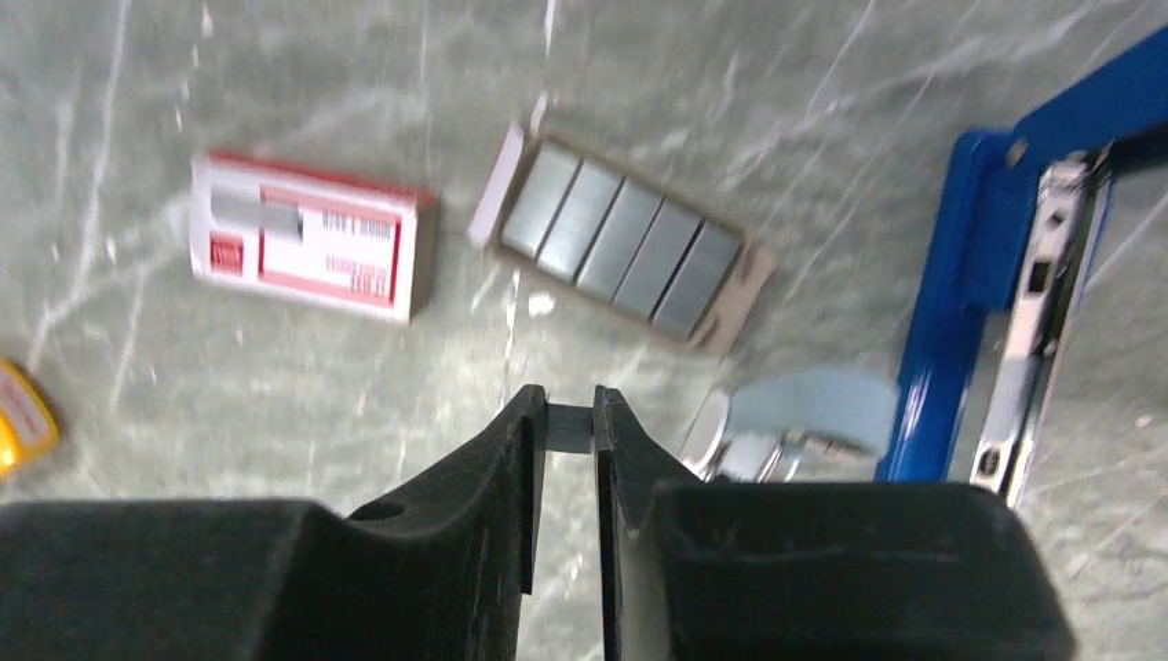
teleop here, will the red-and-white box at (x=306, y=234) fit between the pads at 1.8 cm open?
No.
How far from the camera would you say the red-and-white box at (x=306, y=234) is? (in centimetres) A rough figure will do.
18 cm.
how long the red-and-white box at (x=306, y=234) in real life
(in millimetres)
72 mm.
